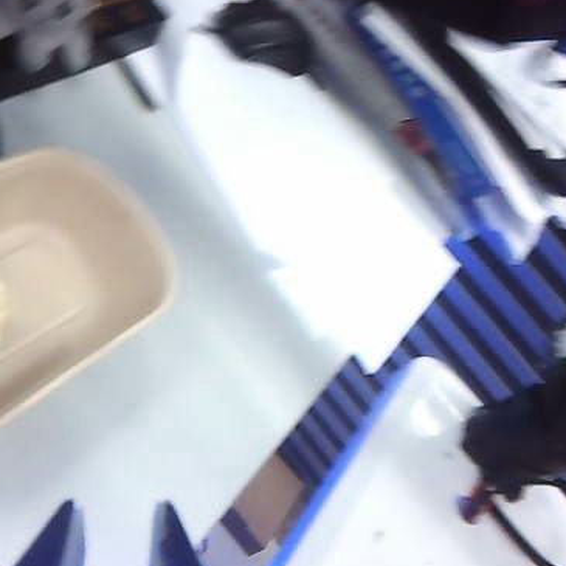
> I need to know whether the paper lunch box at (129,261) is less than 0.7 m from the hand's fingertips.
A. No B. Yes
B.
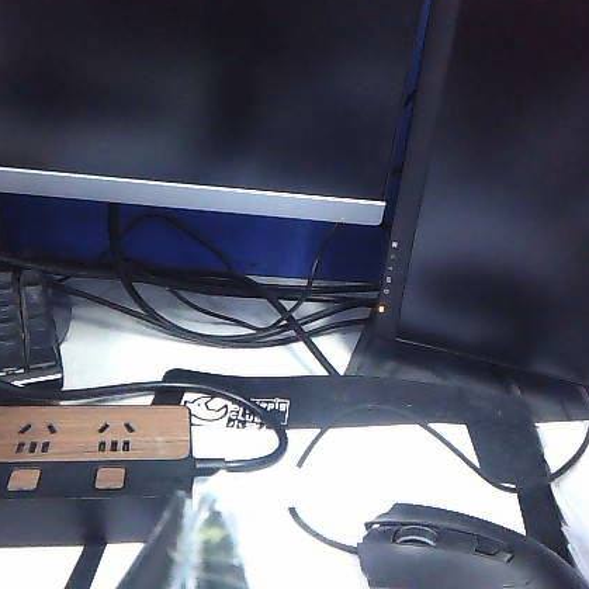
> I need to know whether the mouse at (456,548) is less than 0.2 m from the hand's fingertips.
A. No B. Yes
A.
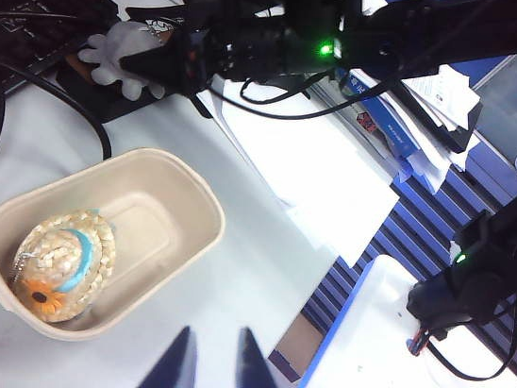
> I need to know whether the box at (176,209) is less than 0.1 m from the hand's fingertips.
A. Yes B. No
B.
